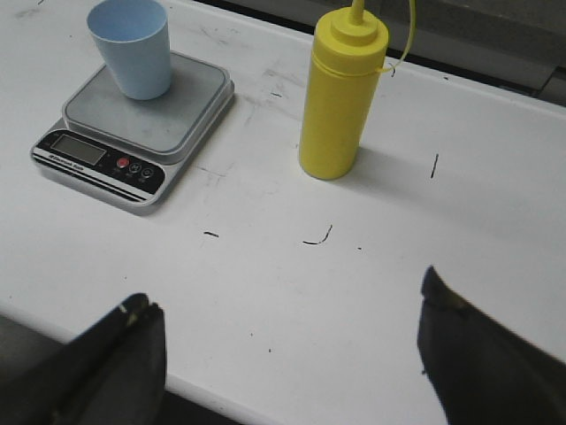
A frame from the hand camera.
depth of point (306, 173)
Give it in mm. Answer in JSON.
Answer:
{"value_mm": 479}
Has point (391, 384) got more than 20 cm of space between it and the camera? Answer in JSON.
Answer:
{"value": true}
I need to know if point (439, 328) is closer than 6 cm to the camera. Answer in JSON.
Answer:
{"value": false}
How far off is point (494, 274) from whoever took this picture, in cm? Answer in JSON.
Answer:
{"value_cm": 42.5}
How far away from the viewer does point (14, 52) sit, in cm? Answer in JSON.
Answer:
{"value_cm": 56.0}
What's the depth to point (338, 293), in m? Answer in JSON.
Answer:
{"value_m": 0.405}
